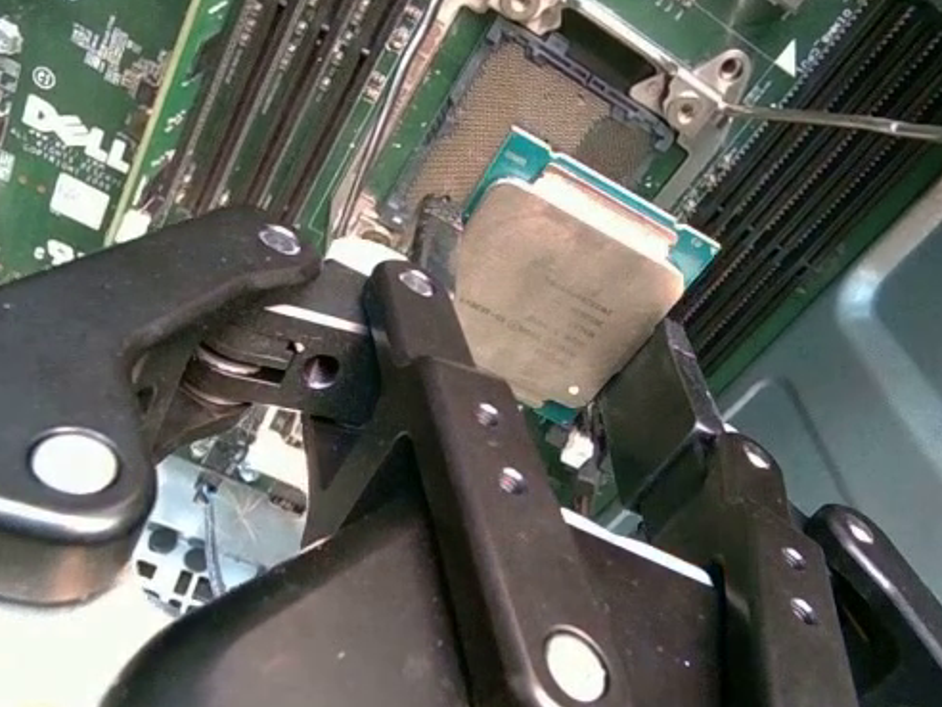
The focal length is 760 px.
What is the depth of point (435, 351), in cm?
9.6
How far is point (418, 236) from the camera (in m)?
0.135
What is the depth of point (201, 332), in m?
0.089
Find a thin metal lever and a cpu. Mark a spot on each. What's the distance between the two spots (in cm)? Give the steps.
Thin metal lever: pixel (868, 121), depth ≈ 13.6 cm
Cpu: pixel (581, 296), depth ≈ 14.5 cm
Offset across the image ≈ 6.0 cm
Depth offset = 14.5 - 13.6 = 0.9 cm
Total distance = √(offset across the image² + depth offset²) = √(6.0² + 0.9²) = 6.1 cm
